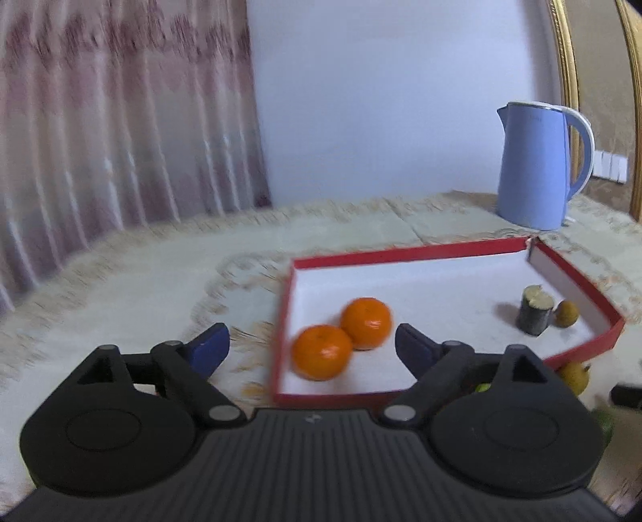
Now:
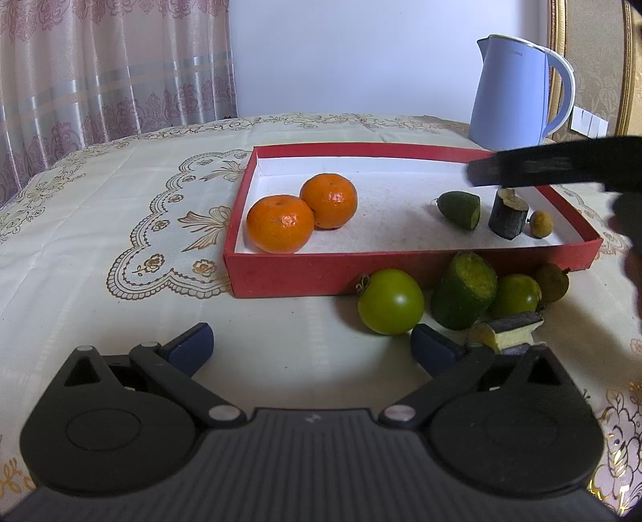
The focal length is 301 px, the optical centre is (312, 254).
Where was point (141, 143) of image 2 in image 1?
[179, 236]
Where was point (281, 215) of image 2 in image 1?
[322, 349]
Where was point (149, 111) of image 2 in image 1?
[183, 190]
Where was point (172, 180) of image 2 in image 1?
[213, 286]
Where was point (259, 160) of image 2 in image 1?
[298, 273]
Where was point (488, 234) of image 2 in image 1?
[516, 335]
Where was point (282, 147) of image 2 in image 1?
[319, 259]
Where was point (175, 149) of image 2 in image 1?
[214, 246]
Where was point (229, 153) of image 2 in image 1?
[267, 256]
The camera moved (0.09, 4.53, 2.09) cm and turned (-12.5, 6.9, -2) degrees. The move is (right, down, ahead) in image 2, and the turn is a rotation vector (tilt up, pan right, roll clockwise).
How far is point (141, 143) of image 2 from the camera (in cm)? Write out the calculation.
Same point in image 1: (179, 236)
Lens distortion: too large to triangulate
Depth by eye ≈ 46.0 cm
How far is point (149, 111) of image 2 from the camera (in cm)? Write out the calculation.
Same point in image 1: (183, 190)
Lens distortion: too large to triangulate
Depth by eye ≈ 78.2 cm
